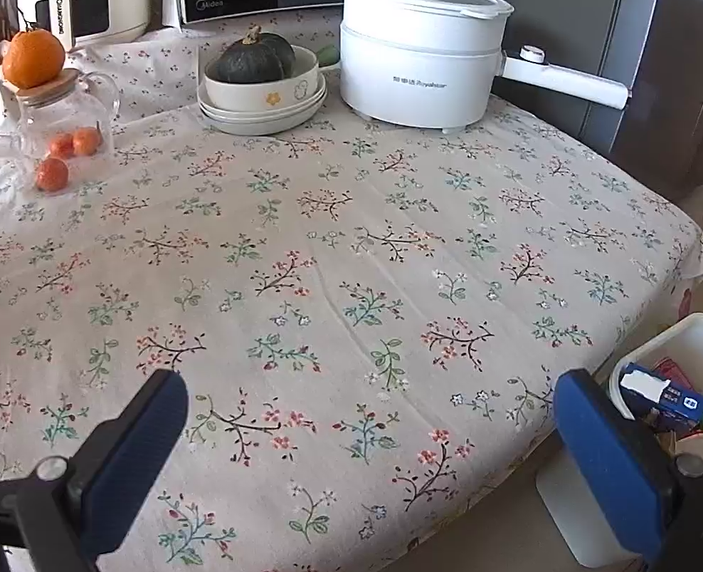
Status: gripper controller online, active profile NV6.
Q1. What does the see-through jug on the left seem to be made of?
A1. Clear glass or plastic

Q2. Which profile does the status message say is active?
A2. NV6

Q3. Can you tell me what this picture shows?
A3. A robot gripper faces a table with a flower-patterned cover, holding a white pot, a dark green squash in a bowl, and a clear jug with an orange on its lid.

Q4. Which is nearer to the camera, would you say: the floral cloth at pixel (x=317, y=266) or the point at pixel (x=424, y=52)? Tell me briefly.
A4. The floral cloth.

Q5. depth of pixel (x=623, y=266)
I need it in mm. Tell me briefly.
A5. Roughly 382 mm.

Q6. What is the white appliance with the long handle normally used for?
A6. Cooking food

